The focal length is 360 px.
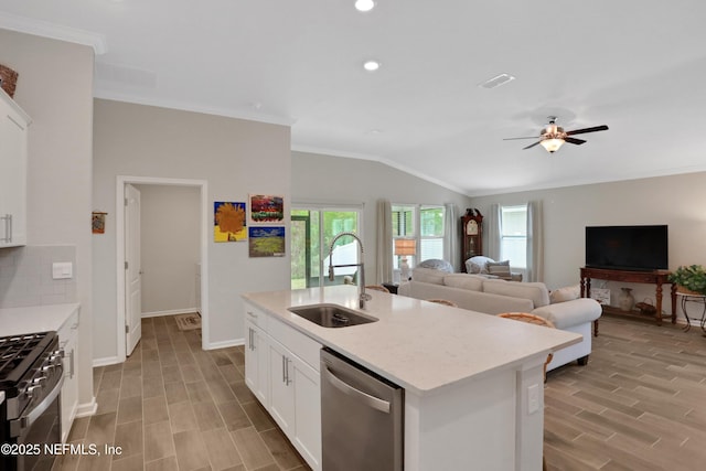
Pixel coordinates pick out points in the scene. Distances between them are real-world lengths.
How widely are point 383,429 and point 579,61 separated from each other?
371 cm

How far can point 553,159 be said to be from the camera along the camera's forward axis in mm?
6477

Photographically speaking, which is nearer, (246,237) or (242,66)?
(242,66)

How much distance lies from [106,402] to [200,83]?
3199mm

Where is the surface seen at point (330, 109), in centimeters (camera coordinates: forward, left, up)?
(474, 30, 165)

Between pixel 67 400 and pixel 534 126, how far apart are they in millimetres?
5990

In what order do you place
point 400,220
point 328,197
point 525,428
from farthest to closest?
1. point 400,220
2. point 328,197
3. point 525,428

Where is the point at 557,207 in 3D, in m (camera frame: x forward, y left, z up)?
(7.60, -4.30, 0.58)

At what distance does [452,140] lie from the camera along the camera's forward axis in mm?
6117

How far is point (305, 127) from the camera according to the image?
17.9 feet

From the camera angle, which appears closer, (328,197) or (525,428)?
(525,428)

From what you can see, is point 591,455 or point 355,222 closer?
point 591,455

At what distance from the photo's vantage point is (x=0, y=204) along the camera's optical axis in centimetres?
223

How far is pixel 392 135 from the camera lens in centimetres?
592

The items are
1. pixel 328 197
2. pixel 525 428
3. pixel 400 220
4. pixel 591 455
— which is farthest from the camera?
pixel 400 220

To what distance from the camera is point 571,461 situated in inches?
91.3

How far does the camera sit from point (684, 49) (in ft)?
10.4

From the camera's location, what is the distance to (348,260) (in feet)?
24.1

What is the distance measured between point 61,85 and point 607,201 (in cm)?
816

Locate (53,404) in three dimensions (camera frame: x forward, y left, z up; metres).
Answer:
(1.93, 1.60, -0.90)

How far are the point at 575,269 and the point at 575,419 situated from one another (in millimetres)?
5270

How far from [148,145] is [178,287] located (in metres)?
3.17

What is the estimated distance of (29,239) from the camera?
107 inches
